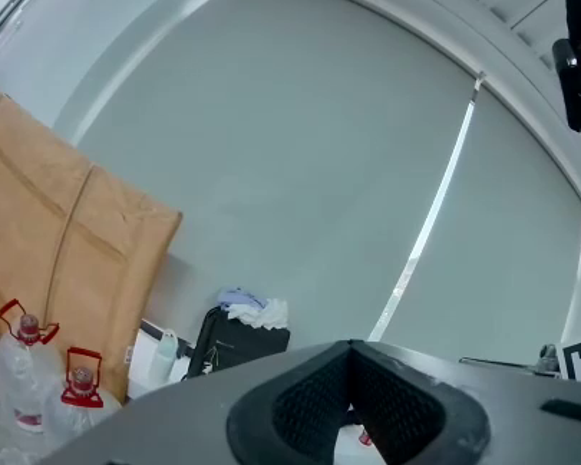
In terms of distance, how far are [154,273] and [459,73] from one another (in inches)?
72.96

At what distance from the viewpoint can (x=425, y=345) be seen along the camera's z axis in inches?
34.32

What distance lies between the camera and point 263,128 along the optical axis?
0.909 metres

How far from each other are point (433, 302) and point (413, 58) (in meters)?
1.383

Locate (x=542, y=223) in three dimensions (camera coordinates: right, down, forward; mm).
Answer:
(1708, -81, 866)

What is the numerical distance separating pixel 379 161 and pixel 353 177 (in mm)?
153

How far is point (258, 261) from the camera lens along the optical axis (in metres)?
0.893

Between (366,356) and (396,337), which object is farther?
(396,337)

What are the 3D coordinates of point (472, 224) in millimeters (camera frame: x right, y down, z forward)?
(948, -48, 886)

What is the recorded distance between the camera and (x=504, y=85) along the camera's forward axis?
810 millimetres

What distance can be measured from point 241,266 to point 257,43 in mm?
1081

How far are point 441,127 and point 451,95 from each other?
0.871 ft

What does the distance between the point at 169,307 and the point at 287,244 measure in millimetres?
566

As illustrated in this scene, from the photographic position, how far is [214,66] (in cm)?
91.9

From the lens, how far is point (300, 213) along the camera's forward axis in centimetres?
90.2

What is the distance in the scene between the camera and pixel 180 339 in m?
0.866

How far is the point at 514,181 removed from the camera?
2.901ft

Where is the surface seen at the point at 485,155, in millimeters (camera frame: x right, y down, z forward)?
(1098, -469, 896)

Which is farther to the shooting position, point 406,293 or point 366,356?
point 406,293

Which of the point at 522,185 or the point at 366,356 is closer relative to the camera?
the point at 366,356

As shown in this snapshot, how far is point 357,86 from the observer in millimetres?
917
